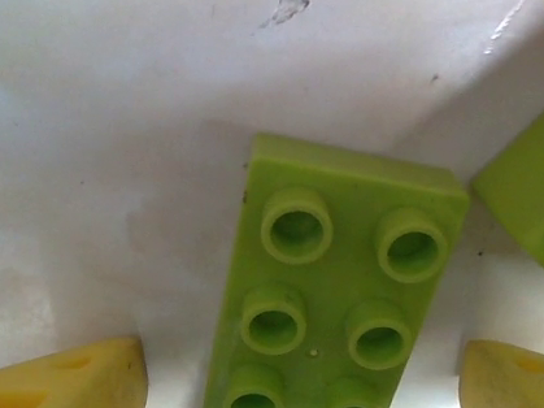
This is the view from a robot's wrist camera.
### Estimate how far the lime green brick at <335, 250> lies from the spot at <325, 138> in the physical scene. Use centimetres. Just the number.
1.7

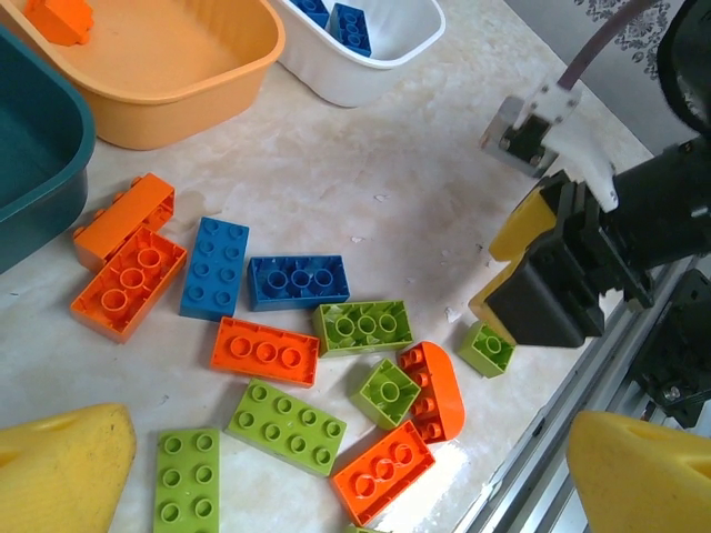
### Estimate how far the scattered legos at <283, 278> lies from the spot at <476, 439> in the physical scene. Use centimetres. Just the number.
17.7

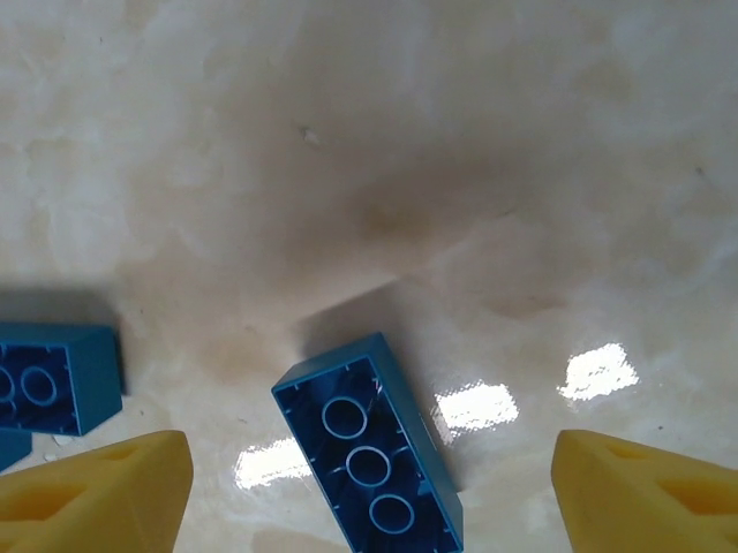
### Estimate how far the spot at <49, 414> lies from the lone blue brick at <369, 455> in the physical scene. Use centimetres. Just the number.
10.6

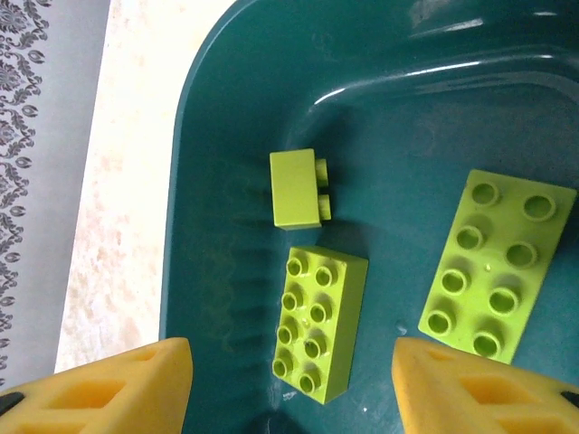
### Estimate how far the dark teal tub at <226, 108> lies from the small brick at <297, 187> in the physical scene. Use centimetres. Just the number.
4.7

